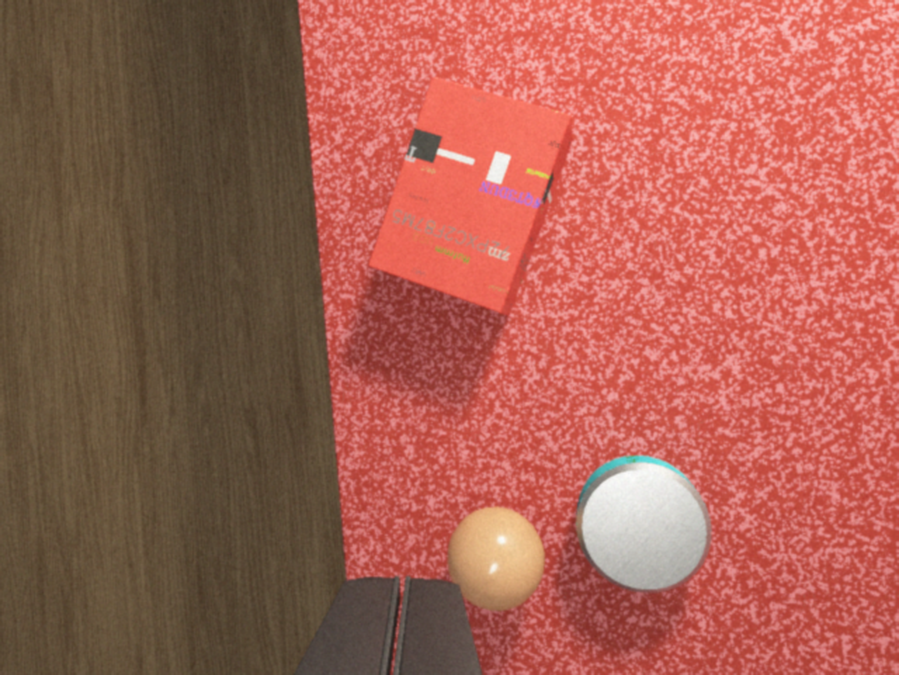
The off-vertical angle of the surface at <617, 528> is 90°.
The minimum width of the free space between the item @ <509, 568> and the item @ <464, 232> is 13.4 centimetres.
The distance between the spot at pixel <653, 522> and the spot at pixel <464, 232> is 22.5 centimetres.
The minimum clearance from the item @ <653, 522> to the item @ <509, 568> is 2.5 centimetres.
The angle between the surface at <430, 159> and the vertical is 90°.
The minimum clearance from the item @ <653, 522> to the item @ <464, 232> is 12.5 centimetres.
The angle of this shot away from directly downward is 13°.
